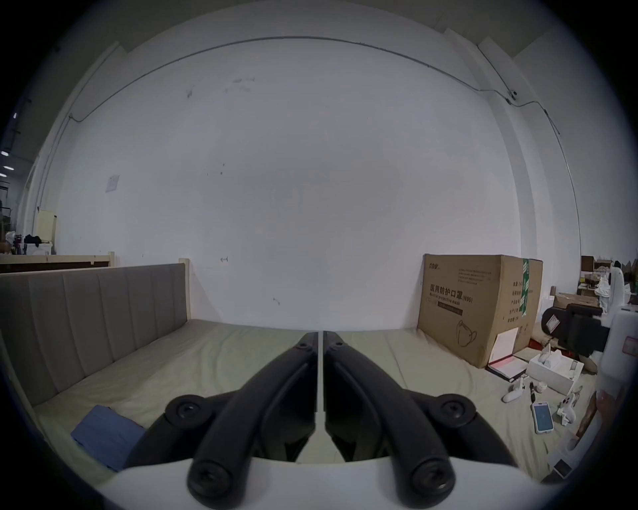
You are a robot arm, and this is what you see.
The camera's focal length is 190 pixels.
Checking: how far is point <392, 288> from my camera right now (m)? A rough figure will do. Answer: about 1.11 m
Compare the depth of point <440, 311> and point <257, 187>; which is closer to the camera? Answer: point <440, 311>
Judging from the image, how far is point <265, 298> from point <240, 247> (m)? A rough figure will do. Answer: about 0.33 m
Guess how far point <431, 251> is from the lens. I need it in m. A rough figure will do. Answer: about 1.13 m
